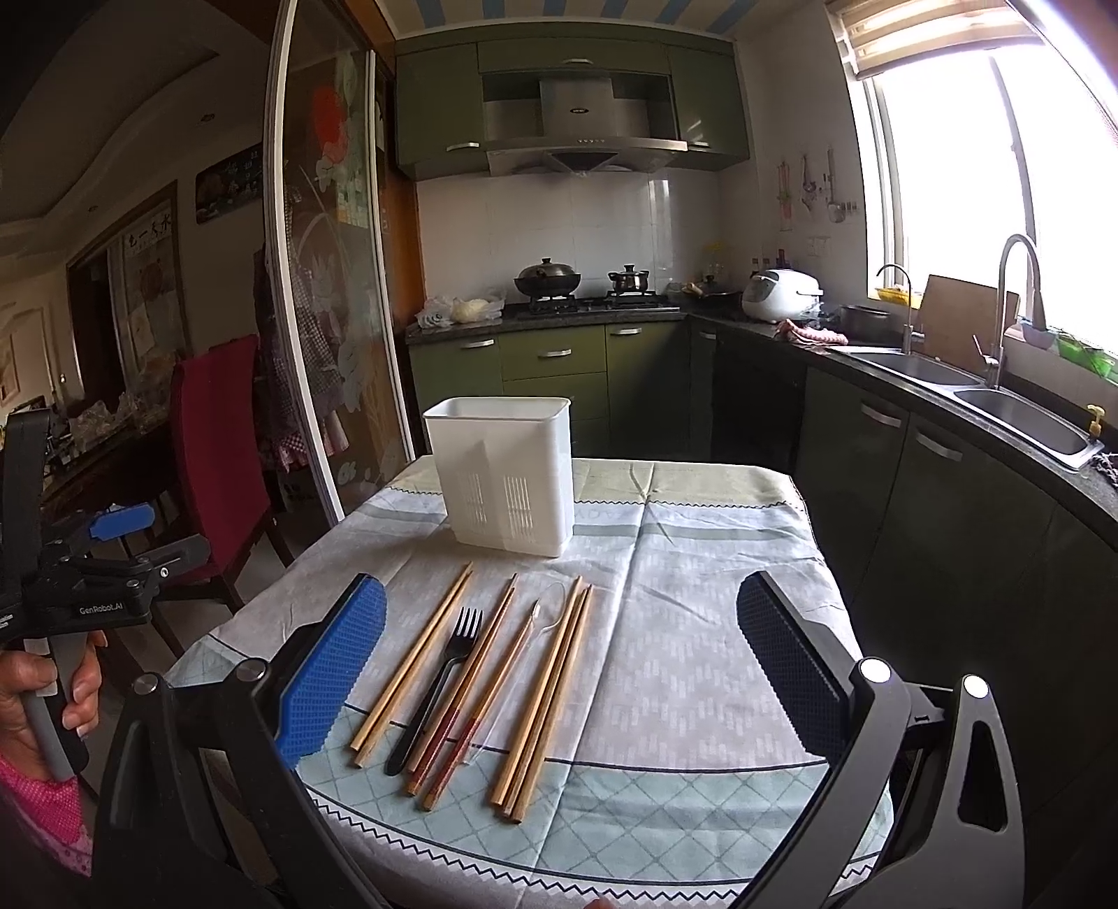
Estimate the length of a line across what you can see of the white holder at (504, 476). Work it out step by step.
Actual span ≈ 16.7 cm
Edges: (497, 396), (500, 550)
Span in pixels = √((500 − 497)² + (550 − 396)²) = 154 px
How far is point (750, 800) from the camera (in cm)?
18.8
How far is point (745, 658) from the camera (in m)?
0.30
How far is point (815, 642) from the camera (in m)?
0.07
